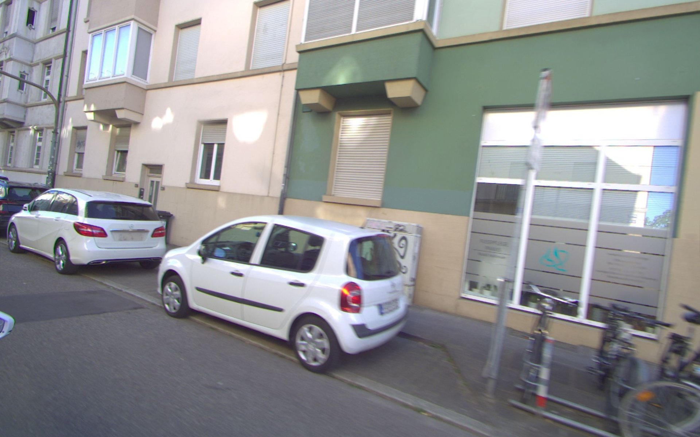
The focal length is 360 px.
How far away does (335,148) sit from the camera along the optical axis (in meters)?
8.74

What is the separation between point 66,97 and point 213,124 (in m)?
10.6

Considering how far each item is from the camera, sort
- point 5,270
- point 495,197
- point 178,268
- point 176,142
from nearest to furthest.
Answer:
point 178,268
point 5,270
point 495,197
point 176,142

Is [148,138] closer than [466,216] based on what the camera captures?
No

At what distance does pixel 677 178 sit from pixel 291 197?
752 centimetres

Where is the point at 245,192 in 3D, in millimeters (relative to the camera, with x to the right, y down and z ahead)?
(-3001, -974, 10156)

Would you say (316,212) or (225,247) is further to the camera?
(316,212)

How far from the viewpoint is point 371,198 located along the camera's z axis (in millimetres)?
8269

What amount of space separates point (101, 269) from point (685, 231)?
10478mm

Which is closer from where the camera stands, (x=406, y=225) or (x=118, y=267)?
(x=406, y=225)

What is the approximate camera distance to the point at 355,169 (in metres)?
8.52

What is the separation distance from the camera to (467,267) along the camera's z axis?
7064 mm

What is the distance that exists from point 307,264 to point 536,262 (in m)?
4.53

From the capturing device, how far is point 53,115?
17165 mm

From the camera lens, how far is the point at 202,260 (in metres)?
4.79

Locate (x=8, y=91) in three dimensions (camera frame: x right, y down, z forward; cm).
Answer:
(-1752, -675, 1840)

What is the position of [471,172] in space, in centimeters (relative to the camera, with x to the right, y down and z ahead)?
(232, -104, 692)

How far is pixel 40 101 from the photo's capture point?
18.4m

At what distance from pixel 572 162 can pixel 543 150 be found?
10.4 feet

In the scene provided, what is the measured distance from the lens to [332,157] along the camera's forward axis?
8681 millimetres

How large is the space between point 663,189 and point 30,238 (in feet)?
38.7

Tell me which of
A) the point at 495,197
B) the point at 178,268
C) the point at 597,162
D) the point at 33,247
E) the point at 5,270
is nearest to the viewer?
the point at 178,268

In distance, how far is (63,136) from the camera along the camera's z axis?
54.2 feet
